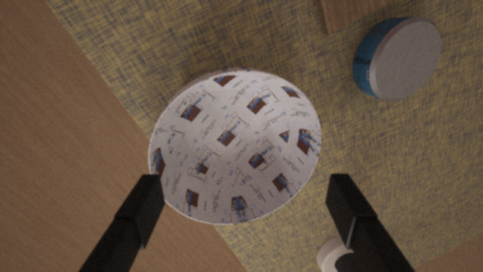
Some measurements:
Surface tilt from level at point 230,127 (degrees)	0 deg
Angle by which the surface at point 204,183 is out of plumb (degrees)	38 deg
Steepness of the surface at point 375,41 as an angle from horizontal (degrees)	89 deg
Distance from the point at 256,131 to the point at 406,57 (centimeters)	17.2 cm
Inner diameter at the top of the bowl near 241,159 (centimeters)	15.3 cm
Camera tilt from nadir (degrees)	29 deg
